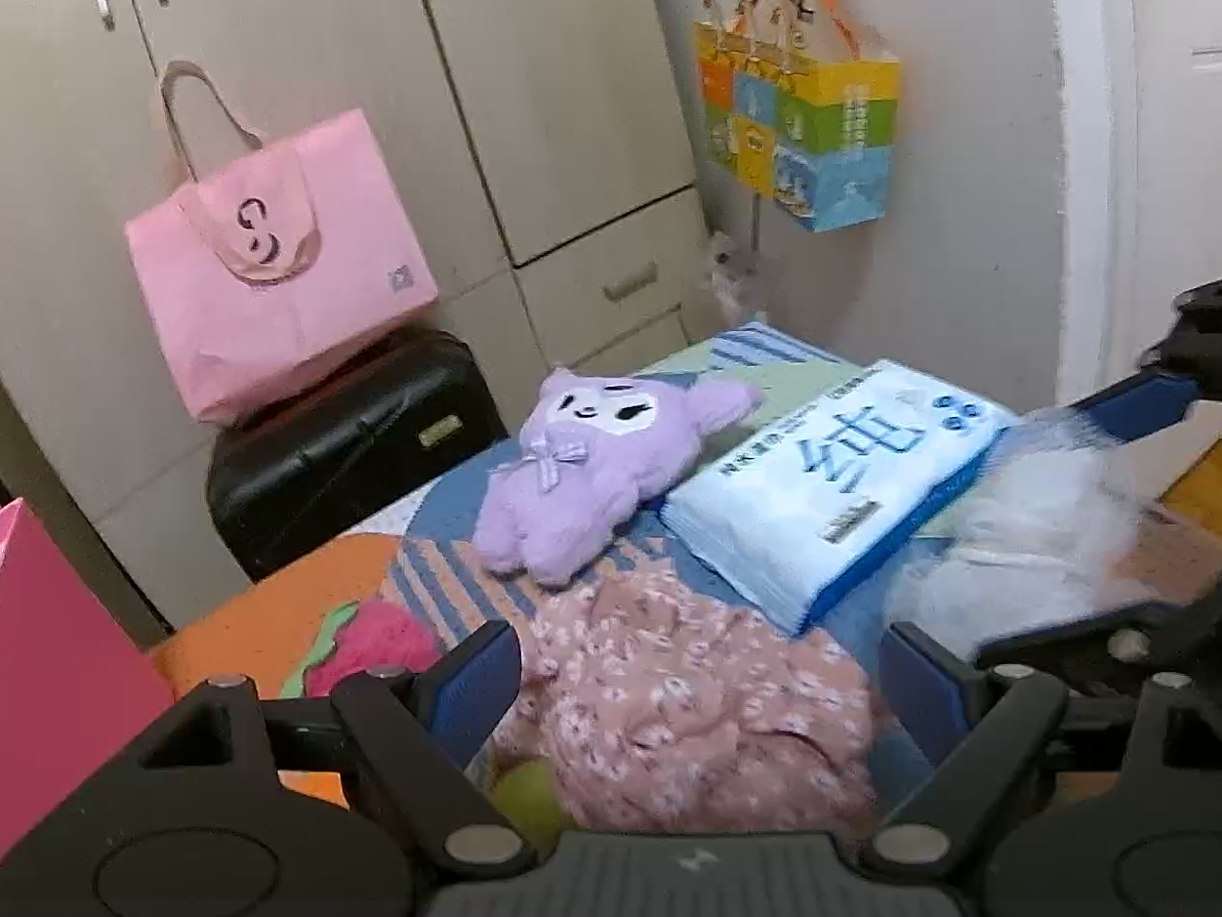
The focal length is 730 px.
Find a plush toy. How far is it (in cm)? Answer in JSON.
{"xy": [605, 444], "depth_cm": 26.6}
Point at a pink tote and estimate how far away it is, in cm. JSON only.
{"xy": [280, 264], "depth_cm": 67.2}
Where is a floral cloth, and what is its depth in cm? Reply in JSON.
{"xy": [671, 708], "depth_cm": 15.8}
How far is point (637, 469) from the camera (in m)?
0.264
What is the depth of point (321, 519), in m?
0.704
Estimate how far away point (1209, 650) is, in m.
0.102
